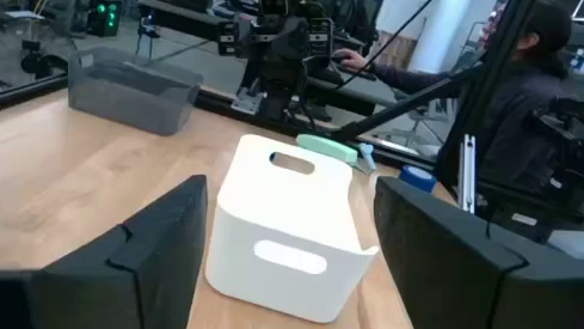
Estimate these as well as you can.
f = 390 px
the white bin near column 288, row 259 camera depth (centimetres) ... 31.7
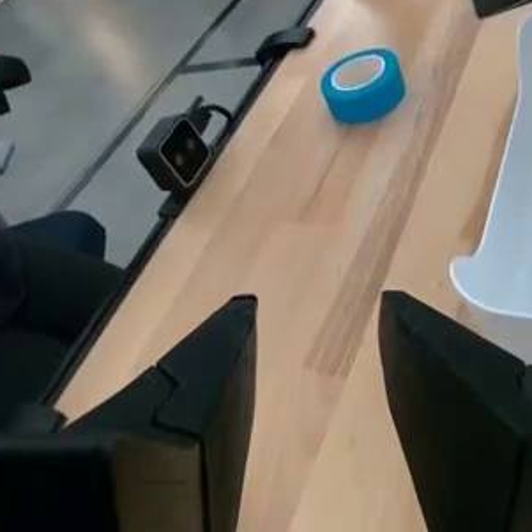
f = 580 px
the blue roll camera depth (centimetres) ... 43.6
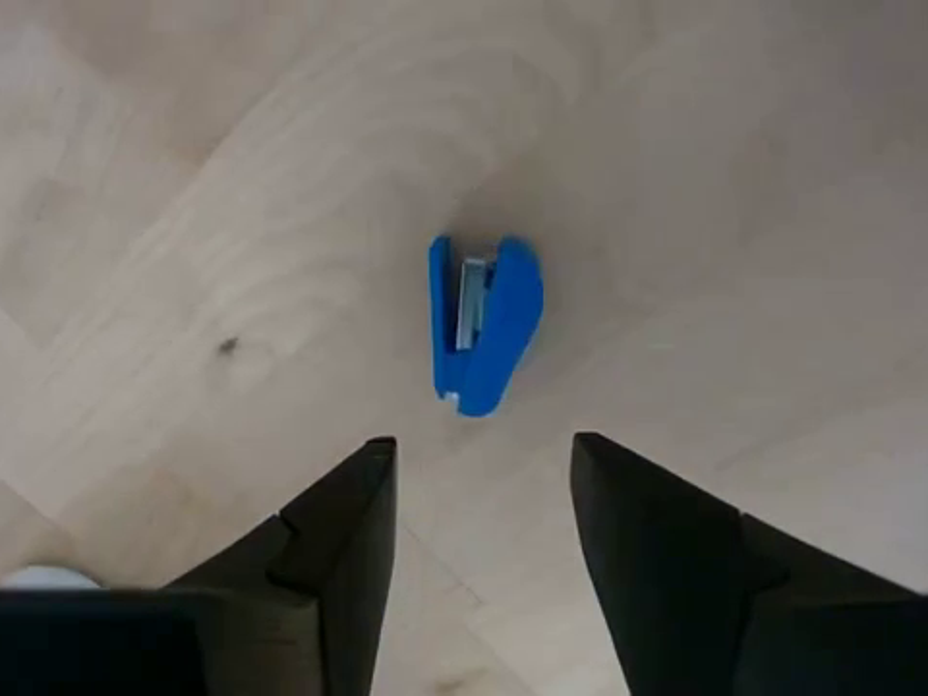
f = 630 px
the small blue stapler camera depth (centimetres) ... 13.3
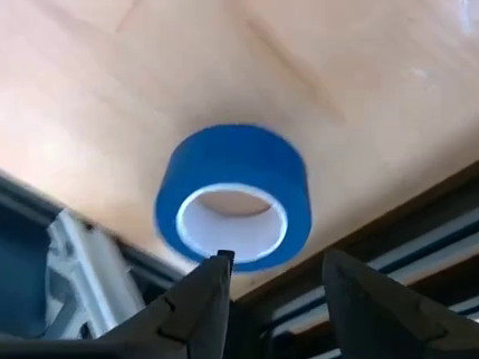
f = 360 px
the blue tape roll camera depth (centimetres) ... 13.4
